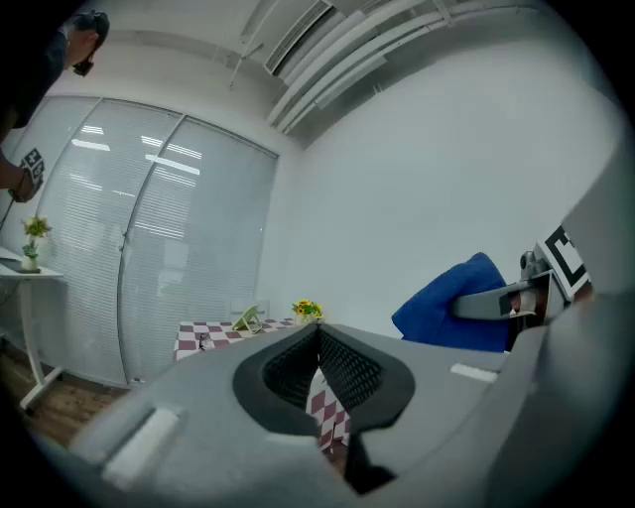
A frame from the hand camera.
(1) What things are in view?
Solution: Gripper, blue cloth, flowers, tables, glass panels with blinds, a person
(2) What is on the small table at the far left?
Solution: A vase of yellow flowers
(3) Give me the range from the camera to the spot at pixel column 193, row 319.
Solution: 860 millimetres.
(4) Give me the range from the camera to the spot at pixel column 357, row 320.
Solution: 763 millimetres.
(5) What depth does the camera see the spot at pixel column 336, row 202 at?
Solution: 1069 millimetres.
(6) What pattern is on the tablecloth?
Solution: It has a checkered pattern of dark reddish and white squares.
(7) Is the blue cloth seen at column 451, row 304 nearer to the point the photo was taken from than the spot at pixel column 234, row 162?
Solution: Yes.
